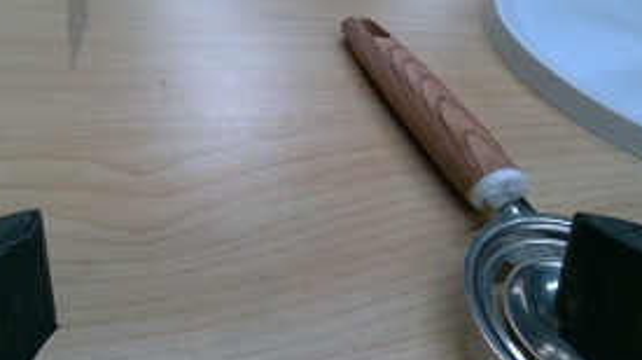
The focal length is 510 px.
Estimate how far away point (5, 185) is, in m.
0.158
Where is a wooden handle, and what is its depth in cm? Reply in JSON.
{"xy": [454, 136], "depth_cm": 17.4}
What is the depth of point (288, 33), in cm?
24.2
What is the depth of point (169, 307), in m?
0.137
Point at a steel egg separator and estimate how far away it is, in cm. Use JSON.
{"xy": [512, 260], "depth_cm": 15.1}
